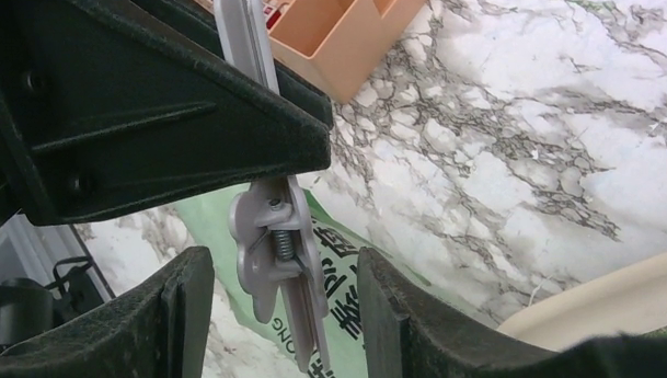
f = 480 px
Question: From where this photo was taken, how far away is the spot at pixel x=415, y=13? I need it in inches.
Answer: 19.9 inches, roughly.

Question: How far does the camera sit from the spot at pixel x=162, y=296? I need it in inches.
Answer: Somewhere near 3.9 inches.

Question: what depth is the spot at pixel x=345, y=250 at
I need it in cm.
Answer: The depth is 26.9 centimetres.

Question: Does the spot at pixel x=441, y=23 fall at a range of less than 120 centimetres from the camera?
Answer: Yes.

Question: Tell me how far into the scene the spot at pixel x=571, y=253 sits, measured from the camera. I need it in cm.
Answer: Close to 37.9 centimetres.

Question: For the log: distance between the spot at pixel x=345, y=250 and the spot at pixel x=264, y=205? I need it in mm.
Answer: The distance is about 132 millimetres.

